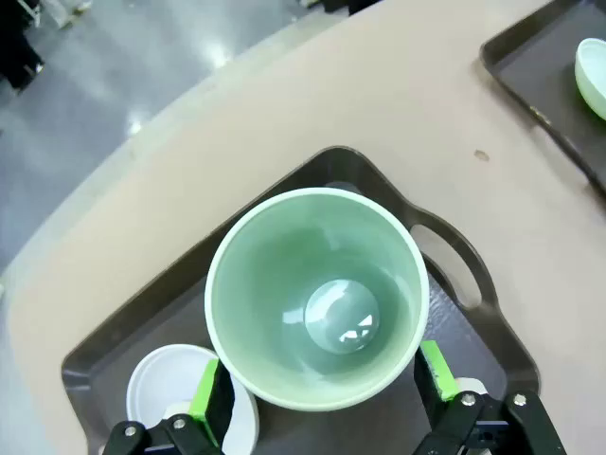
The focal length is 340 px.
The pale-green tumbler at x=318, y=300 closer than 4.1 inches to the lens? Reply YES or NO. -> NO
Which sits further from the lens, point x=212, y=87 or the dark tray at x=124, y=332? -> Point x=212, y=87
Which of point x=212, y=60 and the white bowl at x=160, y=378 is at the front, depth-wise? -> The white bowl at x=160, y=378
Calculate the distance from the dark tray at x=124, y=332 to the pale-green tumbler at x=318, y=300. A rough figure will do. -> 7 inches
What is the depth value of point x=49, y=64? A rough figure will do. -> 67 inches
